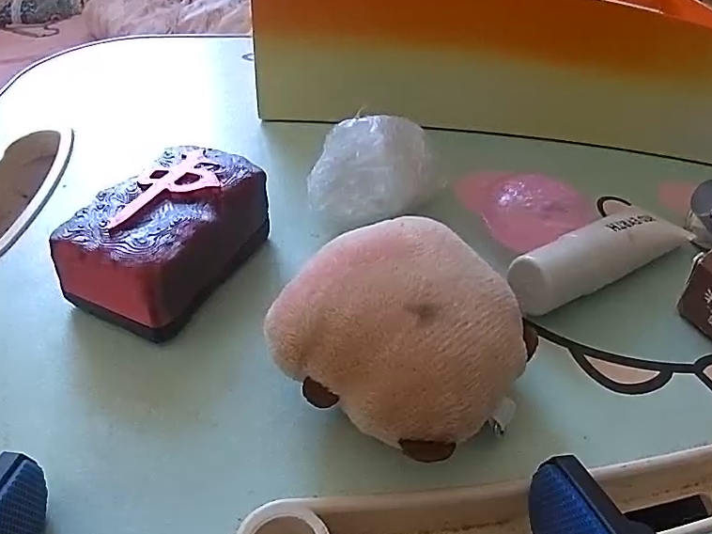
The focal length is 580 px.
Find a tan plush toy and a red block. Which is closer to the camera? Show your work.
Tan plush toy: at (403, 318), depth: about 10.9 cm
Red block: at (159, 247), depth: about 13.8 cm
Comparison: 10.9 < 13.8
Closer: tan plush toy
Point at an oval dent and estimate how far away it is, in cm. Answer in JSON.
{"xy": [4, 196], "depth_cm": 21.3}
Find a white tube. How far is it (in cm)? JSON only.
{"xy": [591, 257], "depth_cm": 14.5}
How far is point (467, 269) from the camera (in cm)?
12.0
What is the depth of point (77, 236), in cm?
14.2
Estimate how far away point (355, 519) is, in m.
0.111
